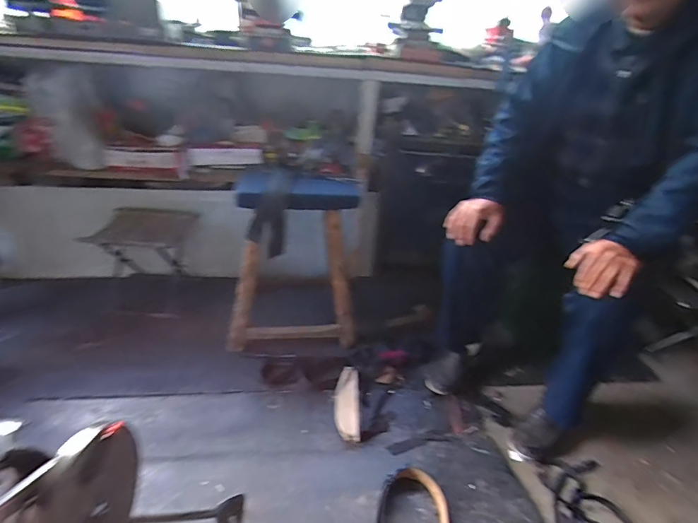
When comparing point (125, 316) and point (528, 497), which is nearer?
point (528, 497)

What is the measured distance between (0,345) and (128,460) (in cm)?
94.6

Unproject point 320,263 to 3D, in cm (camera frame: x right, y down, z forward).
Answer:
(-9.6, 0.8, 140.3)

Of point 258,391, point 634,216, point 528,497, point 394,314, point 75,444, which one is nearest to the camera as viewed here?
point 75,444

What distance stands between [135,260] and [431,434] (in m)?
1.023

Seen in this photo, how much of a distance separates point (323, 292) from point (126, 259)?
0.635 metres

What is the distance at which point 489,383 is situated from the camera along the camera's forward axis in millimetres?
1147

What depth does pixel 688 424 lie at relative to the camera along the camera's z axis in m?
1.015

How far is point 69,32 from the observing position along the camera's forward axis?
109.6 centimetres

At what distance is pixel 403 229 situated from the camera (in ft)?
5.149

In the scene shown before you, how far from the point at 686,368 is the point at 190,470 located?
129.4 cm

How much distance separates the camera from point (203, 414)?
1025 mm

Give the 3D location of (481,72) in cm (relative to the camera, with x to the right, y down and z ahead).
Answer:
(38.9, -55.4, 122.4)

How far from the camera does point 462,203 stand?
993 mm

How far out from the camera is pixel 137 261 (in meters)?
1.329

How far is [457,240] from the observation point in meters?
1.019

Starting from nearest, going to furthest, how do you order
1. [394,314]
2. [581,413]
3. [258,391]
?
[581,413], [258,391], [394,314]

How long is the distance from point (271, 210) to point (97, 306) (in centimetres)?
64.2

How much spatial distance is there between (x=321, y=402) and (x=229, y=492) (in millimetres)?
314

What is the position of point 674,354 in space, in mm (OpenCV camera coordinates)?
(911, 260, 1168)

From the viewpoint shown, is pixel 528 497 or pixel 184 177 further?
pixel 184 177

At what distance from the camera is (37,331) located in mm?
1157

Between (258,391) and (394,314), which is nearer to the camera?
(258,391)
